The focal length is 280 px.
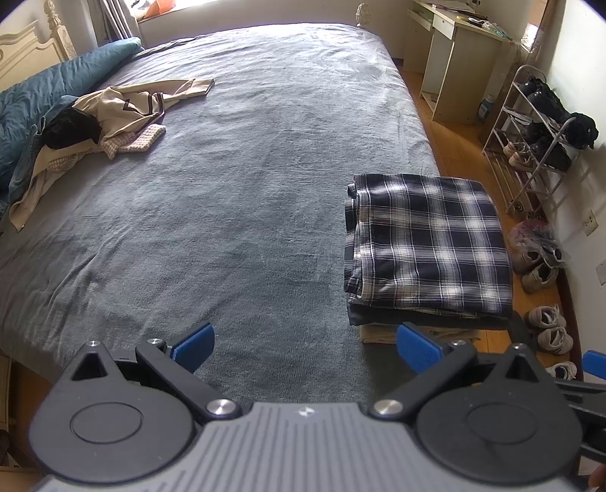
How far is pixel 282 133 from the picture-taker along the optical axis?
633 mm

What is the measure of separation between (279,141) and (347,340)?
465mm

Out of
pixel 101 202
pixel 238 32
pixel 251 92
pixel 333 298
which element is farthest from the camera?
pixel 238 32

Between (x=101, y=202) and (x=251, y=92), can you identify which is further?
(x=251, y=92)

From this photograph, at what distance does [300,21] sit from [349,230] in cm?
207.9

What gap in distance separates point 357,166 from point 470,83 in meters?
1.321

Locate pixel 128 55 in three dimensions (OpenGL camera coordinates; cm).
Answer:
(-105.3, 122.2, -111.2)

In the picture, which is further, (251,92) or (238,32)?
(238,32)

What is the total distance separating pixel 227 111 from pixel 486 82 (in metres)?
1.488

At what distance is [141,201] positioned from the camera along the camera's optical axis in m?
0.560

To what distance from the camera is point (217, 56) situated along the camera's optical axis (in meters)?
0.928

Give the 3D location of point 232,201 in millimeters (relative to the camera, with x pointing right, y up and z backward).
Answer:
(-142, 114, -539)

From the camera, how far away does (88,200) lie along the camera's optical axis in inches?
22.95

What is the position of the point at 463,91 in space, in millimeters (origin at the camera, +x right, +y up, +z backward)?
(931, 984, -1247)

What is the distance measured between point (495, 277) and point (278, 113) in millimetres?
629

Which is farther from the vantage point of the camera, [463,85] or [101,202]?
[463,85]

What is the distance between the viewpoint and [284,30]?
104.2 centimetres

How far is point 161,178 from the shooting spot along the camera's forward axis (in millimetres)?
589

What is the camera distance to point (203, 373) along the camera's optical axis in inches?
15.26

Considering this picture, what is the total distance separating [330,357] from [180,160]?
21.94 inches

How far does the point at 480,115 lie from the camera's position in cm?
138.7

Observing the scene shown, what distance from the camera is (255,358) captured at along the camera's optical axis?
39.7cm

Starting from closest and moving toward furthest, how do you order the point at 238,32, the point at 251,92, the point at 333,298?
the point at 333,298, the point at 251,92, the point at 238,32
